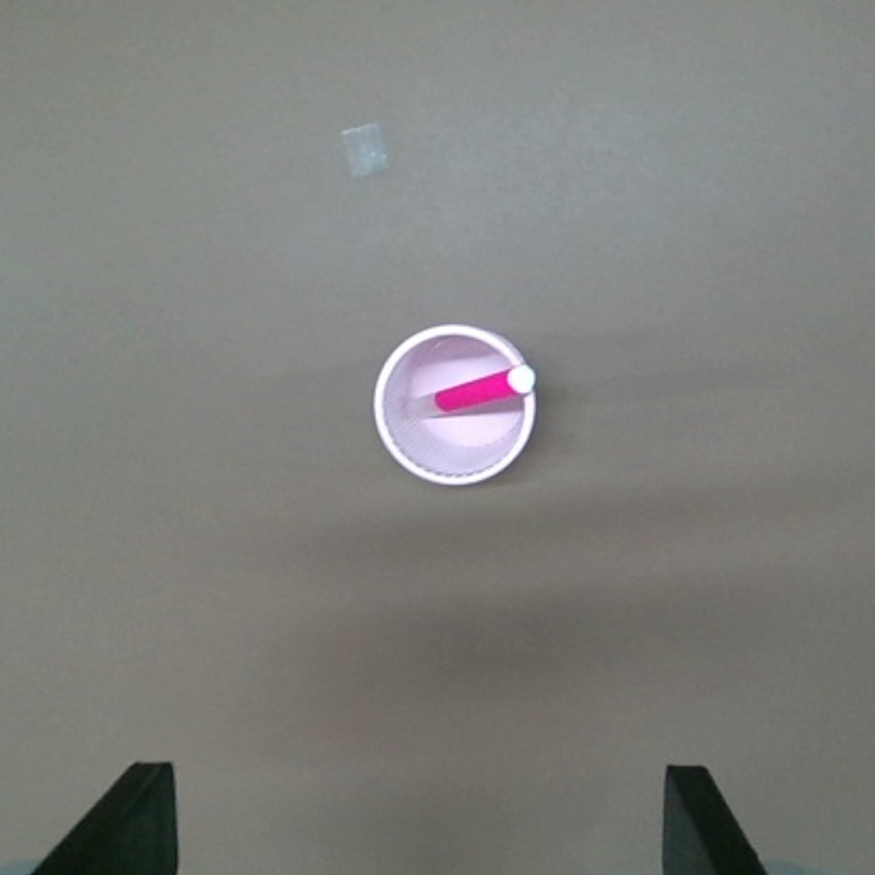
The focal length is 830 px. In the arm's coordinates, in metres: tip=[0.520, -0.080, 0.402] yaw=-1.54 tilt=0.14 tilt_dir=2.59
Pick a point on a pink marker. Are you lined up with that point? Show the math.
Pink marker: pixel (515, 383)
Spot straight below the gripper: (502, 461)
Error right in the picture: about 0.009 m
Error up in the picture: about 0.046 m
Picture right, in the arm's axes = (cos(yaw), sin(yaw)) = (cos(-1.54), sin(-1.54)) = (0.031, -1.000)
Picture up, in the arm's axes = (-sin(yaw), cos(yaw)) = (1.000, 0.031)
Move = error right * picture right + error up * picture up = 0.009 * (0.031, -1.000) + 0.046 * (1.000, 0.031) = (0.046, -0.008) m
New position = tip + move = (0.520, -0.080) + (0.046, -0.008) = (0.566, -0.088) m
Length of the move = sqrt(0.046^2 + (-0.008)^2) = 0.047 m
Lined up (within 0.02 m)? 0.047 >= 0.02, so no
